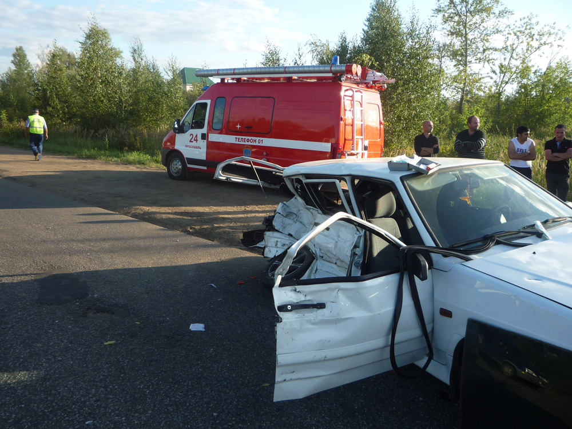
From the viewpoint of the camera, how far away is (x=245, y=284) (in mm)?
4547

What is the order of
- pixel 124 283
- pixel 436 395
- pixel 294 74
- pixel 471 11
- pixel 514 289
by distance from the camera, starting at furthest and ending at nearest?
pixel 471 11 → pixel 294 74 → pixel 124 283 → pixel 436 395 → pixel 514 289

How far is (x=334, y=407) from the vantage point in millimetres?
2578

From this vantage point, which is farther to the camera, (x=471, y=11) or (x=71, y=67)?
(x=71, y=67)

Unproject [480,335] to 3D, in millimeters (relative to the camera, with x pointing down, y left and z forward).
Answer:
(570, -915, 1925)

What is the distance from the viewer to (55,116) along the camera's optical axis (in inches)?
962

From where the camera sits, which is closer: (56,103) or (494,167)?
(494,167)

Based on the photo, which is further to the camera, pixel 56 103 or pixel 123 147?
pixel 56 103

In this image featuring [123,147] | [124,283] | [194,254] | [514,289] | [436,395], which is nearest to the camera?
[514,289]

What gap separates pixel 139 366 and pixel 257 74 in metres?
8.40

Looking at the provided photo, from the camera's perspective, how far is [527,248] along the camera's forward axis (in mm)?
2502

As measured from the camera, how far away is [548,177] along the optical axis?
23.9 feet

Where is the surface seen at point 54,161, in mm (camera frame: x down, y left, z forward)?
(-2036, 8810, 15562)

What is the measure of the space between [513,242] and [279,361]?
1665 mm

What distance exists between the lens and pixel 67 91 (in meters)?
24.4

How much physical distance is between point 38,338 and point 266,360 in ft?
6.21

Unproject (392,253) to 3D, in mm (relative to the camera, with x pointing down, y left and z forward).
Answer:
(284, -780, 3006)

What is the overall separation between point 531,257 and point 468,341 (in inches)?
29.7

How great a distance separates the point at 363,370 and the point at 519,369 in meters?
0.81

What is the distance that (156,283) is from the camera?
4.54 metres

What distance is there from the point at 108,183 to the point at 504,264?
1079cm

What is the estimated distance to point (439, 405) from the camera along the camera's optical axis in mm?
2570

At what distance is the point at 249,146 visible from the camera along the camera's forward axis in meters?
10.5
